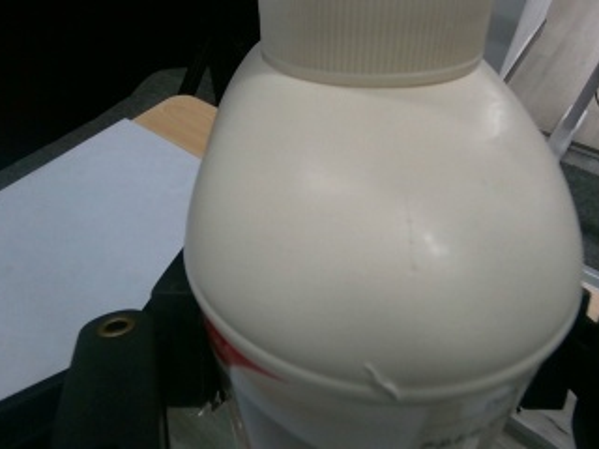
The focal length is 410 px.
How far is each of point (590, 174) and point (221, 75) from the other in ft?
4.120

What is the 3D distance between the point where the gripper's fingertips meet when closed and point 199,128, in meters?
0.380

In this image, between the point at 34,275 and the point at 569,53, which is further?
the point at 569,53

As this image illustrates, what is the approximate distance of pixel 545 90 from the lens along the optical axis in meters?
1.558

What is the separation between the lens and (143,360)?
0.063 meters

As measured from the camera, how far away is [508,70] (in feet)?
4.905

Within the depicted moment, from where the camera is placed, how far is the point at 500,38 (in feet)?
4.275

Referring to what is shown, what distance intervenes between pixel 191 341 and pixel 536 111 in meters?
1.719

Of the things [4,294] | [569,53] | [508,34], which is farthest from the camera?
[569,53]

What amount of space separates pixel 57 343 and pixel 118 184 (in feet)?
0.502

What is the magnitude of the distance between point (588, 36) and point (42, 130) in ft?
7.402

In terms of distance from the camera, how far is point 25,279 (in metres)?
0.314

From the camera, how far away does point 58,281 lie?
1.025ft

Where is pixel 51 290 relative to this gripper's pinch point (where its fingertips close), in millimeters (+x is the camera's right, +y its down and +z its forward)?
(-197, 43, 195)

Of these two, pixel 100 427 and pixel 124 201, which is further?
pixel 124 201

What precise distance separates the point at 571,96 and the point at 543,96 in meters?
0.110

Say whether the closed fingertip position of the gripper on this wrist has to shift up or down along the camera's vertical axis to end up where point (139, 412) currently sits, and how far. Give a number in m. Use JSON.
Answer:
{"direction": "down", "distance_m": 0.018}

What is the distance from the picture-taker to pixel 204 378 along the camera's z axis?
0.254 feet

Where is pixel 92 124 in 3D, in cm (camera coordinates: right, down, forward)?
(-69.6, -33.8, 138.5)

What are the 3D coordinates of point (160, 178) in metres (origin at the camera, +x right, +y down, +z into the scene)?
(-0.130, -0.043, 0.382)

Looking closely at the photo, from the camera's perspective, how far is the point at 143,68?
4.542 ft

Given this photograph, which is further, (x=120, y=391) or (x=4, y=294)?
(x=4, y=294)

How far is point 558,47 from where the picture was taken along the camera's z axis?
1.760 m

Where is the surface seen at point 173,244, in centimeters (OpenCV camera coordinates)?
(-10.2, 1.6, 33.4)

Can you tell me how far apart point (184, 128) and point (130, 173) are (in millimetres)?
94

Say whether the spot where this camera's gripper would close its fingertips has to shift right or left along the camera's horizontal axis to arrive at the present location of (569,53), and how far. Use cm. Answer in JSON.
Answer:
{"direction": "right", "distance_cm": 117.0}

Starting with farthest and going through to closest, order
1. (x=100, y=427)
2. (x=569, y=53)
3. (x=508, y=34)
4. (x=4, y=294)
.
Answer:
(x=569, y=53) → (x=508, y=34) → (x=4, y=294) → (x=100, y=427)
